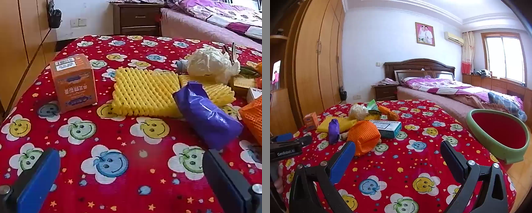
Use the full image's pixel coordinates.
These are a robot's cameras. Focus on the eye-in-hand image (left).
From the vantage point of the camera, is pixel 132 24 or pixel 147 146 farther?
pixel 132 24

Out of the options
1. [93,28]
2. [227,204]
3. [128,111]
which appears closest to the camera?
[227,204]

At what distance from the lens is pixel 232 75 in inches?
8.99

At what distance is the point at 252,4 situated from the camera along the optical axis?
210.8 centimetres

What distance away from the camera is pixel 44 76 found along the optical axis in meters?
0.27

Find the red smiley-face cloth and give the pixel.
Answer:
(134, 201)

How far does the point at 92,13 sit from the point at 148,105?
6.377ft

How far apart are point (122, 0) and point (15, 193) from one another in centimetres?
191.0

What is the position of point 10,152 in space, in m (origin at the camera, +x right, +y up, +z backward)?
(-0.119, -0.047, -0.155)

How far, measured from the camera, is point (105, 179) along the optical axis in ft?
0.47

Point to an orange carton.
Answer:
(74, 83)

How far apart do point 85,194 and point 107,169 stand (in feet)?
0.09

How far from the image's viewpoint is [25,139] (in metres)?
0.17

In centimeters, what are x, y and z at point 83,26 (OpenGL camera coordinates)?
(-51.4, 85.6, -187.7)

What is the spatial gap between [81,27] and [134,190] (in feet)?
6.69

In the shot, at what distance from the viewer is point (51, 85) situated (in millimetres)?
256

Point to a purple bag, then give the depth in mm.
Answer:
[208,115], 164 mm

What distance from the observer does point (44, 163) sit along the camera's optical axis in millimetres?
91

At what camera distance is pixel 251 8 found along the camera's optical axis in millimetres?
1930

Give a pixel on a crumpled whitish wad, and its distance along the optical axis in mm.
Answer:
(213,65), 221 mm

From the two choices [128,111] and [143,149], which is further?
[128,111]
